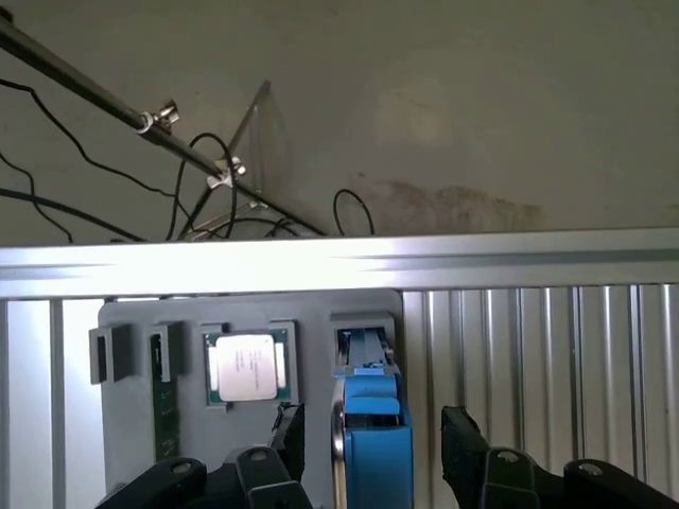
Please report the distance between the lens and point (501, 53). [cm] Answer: about 114.1 centimeters
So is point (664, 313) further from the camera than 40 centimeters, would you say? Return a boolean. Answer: false
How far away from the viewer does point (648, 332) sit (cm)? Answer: about 28.1 centimeters
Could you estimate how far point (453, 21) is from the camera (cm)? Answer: about 114.9 centimeters
